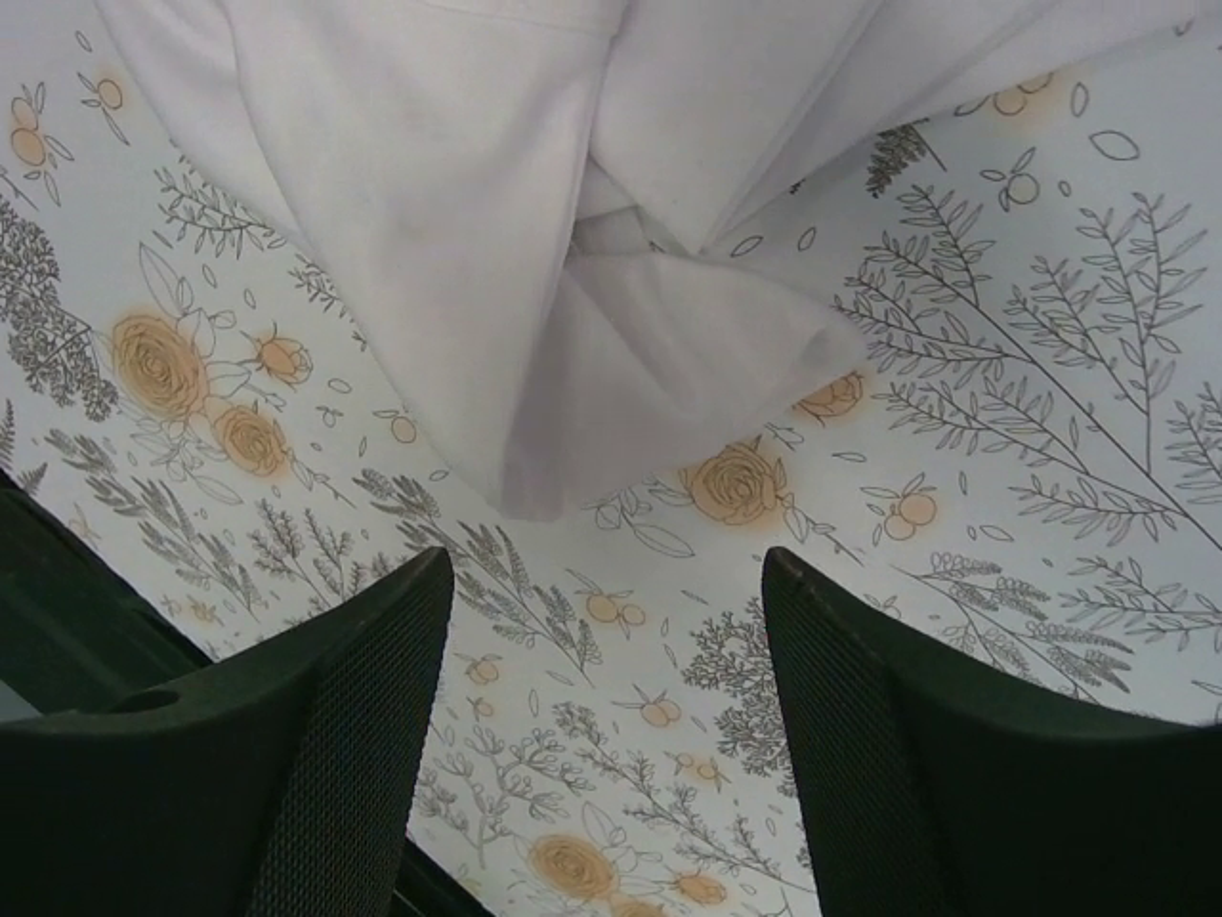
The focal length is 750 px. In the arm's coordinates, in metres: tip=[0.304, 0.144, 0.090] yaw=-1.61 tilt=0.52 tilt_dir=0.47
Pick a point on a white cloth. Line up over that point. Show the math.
White cloth: at (409, 134)
Where the gripper would land: (677, 431)
Gap right in the picture ≈ -0.059 m
Gap up in the picture ≈ 0.078 m
Picture right, in the arm's axes = (cos(yaw), sin(yaw)) = (cos(-1.61), sin(-1.61)) = (-0.039, -0.999)
Picture up, in the arm's axes = (-sin(yaw), cos(yaw)) = (0.999, -0.039)
Move = gap right × picture right + gap up × picture up = -0.059 × (-0.039, -0.999) + 0.078 × (0.999, -0.039) = (0.080, 0.056) m
Goal = tip + move = (0.304, 0.144) + (0.080, 0.056) = (0.384, 0.200) m
Length of the move = √(0.080² + 0.056²) = 0.098 m
Lined up already (within 0.02 m)? 0.098 ≥ 0.02, so no
